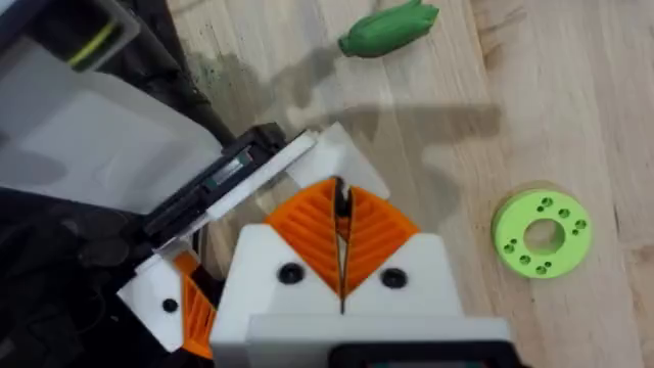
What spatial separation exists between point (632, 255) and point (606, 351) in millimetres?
107

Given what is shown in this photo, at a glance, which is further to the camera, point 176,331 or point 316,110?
point 316,110

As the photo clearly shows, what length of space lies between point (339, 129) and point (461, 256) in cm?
25.2

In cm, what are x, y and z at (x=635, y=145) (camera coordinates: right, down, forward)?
(28.8, -3.1, 35.4)

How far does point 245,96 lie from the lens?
390 millimetres

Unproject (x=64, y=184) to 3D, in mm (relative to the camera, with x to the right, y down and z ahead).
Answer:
(-111, 3, 156)

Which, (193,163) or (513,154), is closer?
(193,163)

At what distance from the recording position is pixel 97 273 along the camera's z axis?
1.408 meters

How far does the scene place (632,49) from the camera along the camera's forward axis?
13.41 inches

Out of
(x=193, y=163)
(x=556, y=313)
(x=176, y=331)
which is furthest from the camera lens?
(x=556, y=313)

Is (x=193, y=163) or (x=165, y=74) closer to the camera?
(x=193, y=163)

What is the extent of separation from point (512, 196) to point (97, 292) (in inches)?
61.18

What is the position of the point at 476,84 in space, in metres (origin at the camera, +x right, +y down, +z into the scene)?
(0.140, -0.091, 0.361)

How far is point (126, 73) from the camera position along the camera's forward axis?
0.667 feet

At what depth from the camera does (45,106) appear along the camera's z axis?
12.7 centimetres

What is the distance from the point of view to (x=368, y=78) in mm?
372

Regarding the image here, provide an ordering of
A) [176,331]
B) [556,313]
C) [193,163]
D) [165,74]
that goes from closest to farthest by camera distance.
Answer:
[193,163] → [165,74] → [176,331] → [556,313]

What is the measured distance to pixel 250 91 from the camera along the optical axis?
1.273 ft

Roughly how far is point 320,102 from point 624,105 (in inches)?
11.33

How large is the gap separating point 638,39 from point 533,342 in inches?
12.39

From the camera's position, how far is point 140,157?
0.554ft

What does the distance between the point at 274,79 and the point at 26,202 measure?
136.5cm

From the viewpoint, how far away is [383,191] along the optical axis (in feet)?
0.727
